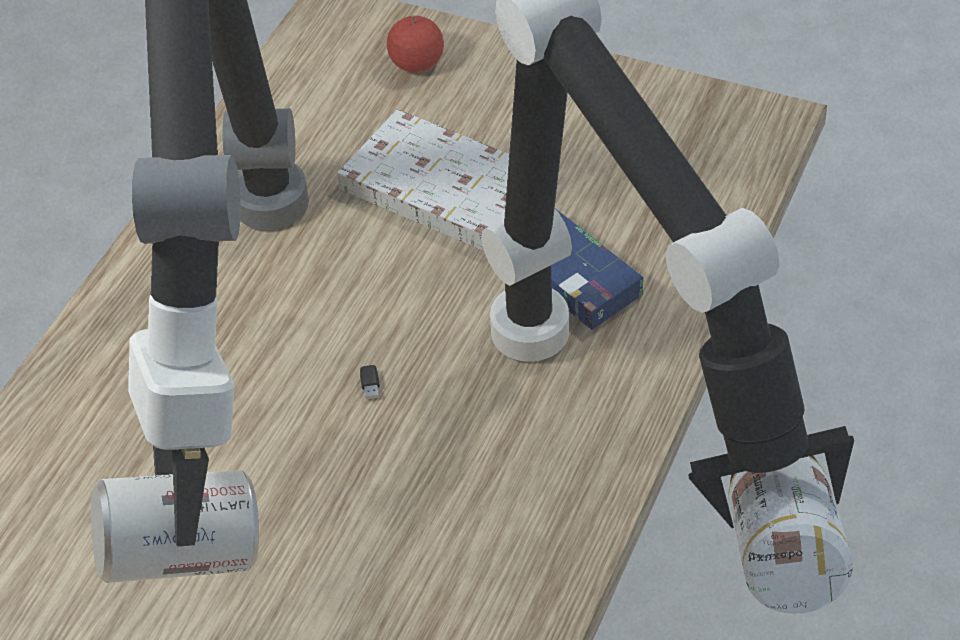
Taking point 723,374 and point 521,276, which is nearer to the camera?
point 723,374

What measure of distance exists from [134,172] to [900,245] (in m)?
2.044

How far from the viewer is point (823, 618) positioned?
8.541 ft

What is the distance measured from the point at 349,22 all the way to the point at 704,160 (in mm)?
443

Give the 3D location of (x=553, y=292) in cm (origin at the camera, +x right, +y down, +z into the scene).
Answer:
(6.8, -2.6, 174.3)

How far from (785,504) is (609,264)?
0.430m

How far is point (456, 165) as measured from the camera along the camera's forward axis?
1.877 m

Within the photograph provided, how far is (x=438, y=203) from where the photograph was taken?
72.56 inches

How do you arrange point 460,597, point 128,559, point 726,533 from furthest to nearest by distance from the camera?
point 726,533 → point 460,597 → point 128,559

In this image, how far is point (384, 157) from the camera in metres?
1.890

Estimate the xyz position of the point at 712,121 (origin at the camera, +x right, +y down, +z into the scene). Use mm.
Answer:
(241, -206, 1938)

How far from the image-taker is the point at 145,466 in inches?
65.96

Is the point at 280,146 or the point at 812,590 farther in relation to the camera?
the point at 280,146

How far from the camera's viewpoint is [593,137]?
193.0 centimetres

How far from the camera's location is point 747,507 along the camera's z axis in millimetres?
1432

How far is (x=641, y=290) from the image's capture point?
1.775m

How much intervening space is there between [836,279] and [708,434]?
1.262 feet
